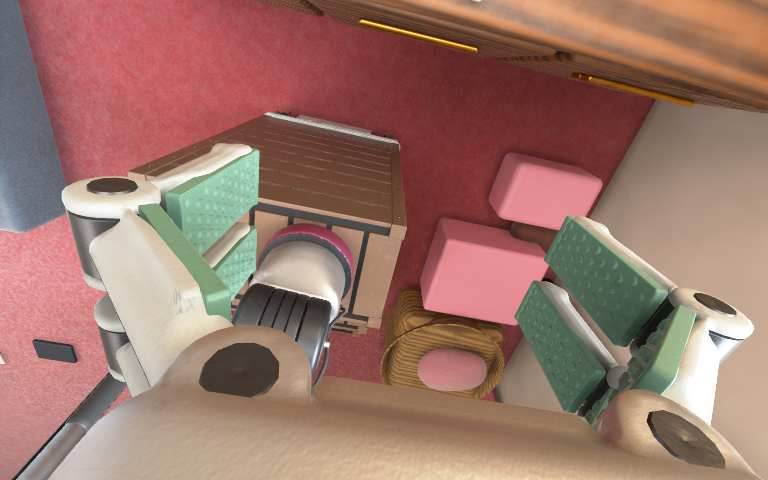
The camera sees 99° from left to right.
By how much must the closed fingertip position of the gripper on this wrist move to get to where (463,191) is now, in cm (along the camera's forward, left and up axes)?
(134.5, -34.9, 21.9)

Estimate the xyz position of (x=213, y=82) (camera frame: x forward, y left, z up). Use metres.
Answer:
(1.282, 0.665, 0.614)

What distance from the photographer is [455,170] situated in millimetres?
1429

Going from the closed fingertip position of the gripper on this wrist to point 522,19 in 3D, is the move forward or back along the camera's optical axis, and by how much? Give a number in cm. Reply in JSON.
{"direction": "forward", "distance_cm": 33.1}

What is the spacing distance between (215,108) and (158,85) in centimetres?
22.2

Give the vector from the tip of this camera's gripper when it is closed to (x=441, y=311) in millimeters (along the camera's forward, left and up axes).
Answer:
(1372, -255, -325)

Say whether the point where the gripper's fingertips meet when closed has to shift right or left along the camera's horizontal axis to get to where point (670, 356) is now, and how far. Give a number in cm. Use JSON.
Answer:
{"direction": "right", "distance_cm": 4.4}

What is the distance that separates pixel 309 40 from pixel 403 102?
409 mm

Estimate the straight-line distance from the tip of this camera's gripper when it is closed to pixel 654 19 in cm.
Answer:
58.2

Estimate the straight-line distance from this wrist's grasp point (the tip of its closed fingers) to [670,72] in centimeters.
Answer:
61.3

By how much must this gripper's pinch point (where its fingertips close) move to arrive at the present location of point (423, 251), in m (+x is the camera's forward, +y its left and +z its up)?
(1.499, -0.188, -0.056)

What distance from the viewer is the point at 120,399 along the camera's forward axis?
2.231 meters

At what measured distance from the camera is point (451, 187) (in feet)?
4.812

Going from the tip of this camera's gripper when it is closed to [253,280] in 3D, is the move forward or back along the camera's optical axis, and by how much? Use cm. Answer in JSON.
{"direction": "forward", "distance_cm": 39.3}

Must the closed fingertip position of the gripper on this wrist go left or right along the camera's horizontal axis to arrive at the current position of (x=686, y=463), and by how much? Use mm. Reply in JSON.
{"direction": "right", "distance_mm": 28}

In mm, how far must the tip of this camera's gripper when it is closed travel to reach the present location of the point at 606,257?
67

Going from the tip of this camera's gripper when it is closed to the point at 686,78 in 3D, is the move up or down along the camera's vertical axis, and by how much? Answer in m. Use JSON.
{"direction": "up", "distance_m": 0.246}

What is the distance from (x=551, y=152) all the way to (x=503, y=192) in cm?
30.0

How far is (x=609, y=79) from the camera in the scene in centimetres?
72.0

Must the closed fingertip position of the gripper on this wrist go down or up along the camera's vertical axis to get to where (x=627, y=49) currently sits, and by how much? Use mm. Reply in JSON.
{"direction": "up", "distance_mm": 277}
